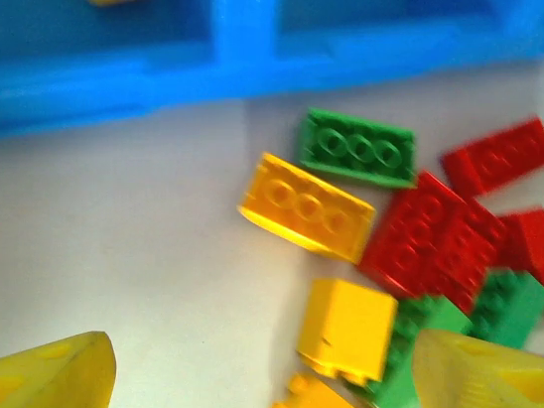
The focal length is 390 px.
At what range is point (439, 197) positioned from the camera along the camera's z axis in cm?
21.9

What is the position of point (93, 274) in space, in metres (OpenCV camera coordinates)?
(-0.085, 0.034, 0.182)

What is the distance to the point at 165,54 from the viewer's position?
0.152 m

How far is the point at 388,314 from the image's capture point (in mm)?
186

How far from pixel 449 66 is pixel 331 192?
10.6 centimetres

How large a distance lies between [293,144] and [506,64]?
0.176 m

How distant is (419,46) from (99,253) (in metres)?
0.186

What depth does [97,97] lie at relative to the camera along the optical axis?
155 millimetres

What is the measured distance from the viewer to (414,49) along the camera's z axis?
0.195 meters

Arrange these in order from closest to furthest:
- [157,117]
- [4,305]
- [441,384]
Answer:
[441,384]
[4,305]
[157,117]

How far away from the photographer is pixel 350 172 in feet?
0.668

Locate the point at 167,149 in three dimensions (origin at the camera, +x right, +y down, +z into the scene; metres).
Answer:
(-0.055, -0.029, 0.203)

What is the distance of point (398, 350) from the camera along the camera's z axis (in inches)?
7.38

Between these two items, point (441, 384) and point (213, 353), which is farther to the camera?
point (213, 353)

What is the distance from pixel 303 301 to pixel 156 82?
130mm

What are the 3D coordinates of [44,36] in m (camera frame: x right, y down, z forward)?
(-0.116, -0.085, 0.193)

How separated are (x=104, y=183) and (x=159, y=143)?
1.35 inches

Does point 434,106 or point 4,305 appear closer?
point 4,305

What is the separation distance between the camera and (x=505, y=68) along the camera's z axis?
0.279 meters

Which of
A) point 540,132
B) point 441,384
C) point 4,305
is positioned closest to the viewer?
point 441,384

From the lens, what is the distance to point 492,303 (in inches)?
8.26

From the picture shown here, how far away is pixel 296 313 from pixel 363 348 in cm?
4.0

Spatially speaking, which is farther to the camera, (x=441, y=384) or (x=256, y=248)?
(x=256, y=248)
